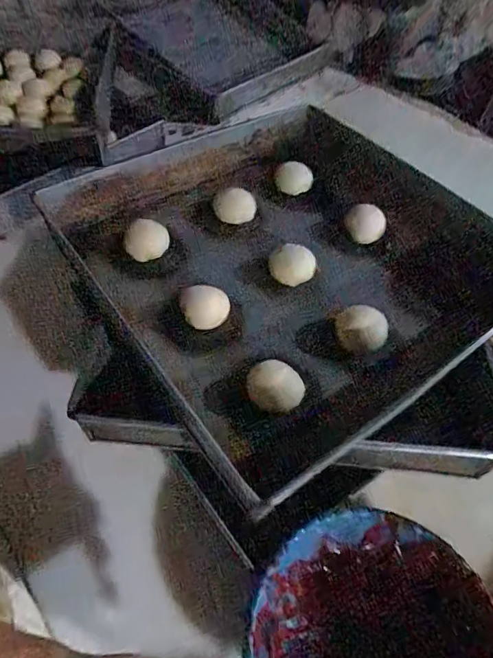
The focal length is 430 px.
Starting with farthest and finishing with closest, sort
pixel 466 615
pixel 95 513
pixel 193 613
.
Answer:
pixel 95 513, pixel 193 613, pixel 466 615

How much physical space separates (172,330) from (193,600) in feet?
0.880

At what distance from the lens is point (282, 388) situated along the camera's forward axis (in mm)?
375

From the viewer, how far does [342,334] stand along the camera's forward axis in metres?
0.416

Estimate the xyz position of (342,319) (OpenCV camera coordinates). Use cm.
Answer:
(9.7, -0.9, 42.8)

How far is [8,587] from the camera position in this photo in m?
0.425

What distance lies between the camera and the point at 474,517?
566mm

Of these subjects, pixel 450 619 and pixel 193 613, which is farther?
pixel 193 613

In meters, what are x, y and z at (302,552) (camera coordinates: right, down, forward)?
(0.052, 0.207, 0.397)

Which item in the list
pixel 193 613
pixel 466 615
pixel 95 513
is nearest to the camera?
pixel 466 615

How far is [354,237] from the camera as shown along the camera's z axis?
20.83 inches

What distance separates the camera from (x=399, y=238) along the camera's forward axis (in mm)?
521

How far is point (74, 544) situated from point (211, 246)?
354 mm

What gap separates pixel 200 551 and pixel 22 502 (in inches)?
7.95

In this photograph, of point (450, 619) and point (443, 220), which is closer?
point (450, 619)

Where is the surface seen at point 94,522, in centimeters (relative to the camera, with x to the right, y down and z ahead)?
(-16.4, 20.8, 46.0)

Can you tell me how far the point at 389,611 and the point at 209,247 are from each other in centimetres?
40.3

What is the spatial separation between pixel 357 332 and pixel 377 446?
0.347ft

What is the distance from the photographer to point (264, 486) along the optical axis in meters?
0.419

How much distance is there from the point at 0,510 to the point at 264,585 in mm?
291

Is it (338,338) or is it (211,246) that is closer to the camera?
(338,338)

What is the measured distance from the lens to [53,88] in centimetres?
29.2

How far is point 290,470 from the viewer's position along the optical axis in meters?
0.418
